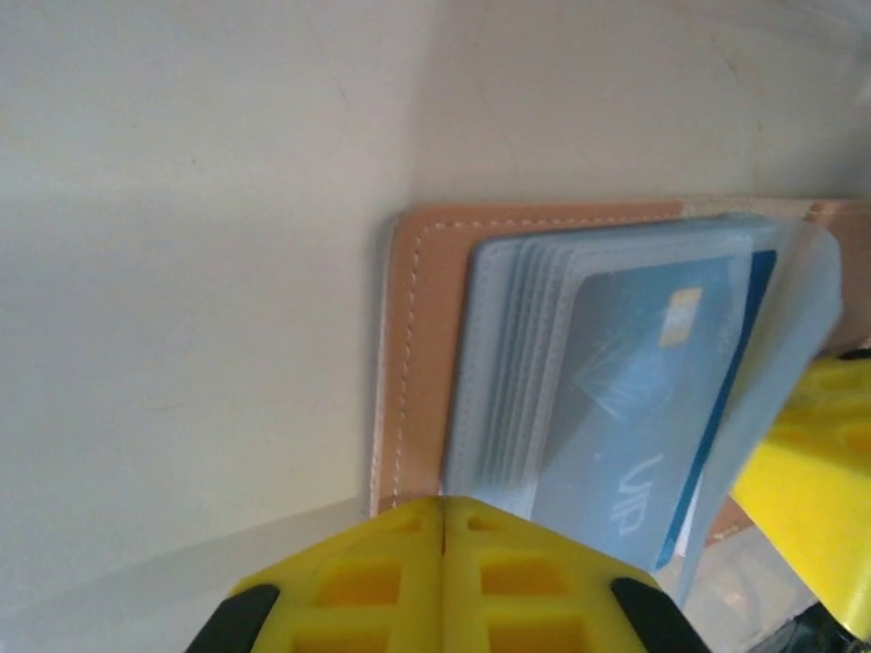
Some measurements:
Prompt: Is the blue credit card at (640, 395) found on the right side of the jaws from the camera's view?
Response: Yes

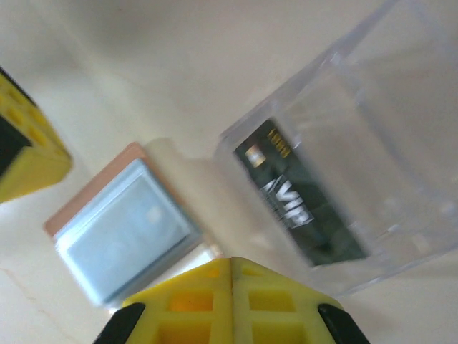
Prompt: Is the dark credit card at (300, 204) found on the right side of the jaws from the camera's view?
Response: Yes

